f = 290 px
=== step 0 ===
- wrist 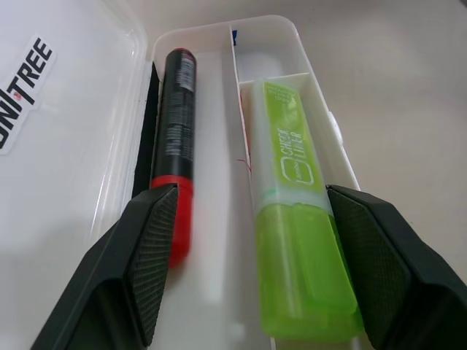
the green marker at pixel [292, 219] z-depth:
8.6 cm
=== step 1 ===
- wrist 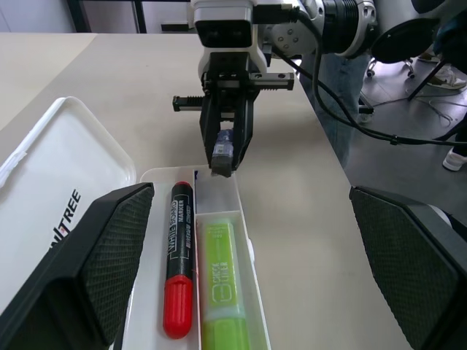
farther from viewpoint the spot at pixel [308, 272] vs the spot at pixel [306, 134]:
the spot at pixel [306, 134]
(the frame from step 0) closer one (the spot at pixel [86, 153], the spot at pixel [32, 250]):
the spot at pixel [32, 250]
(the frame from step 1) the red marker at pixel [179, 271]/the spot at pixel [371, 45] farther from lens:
the spot at pixel [371, 45]
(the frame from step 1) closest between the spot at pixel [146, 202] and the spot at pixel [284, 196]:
the spot at pixel [146, 202]
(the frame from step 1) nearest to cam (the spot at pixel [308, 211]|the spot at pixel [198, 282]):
the spot at pixel [198, 282]
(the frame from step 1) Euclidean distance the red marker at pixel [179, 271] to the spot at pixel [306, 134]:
23.8 cm
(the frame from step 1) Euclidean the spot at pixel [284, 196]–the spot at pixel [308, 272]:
8.2 cm
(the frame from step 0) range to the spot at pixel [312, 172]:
9.9 cm
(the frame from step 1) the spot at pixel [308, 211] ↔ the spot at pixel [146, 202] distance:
19.7 cm
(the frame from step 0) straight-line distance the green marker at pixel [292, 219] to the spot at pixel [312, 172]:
2.2 cm
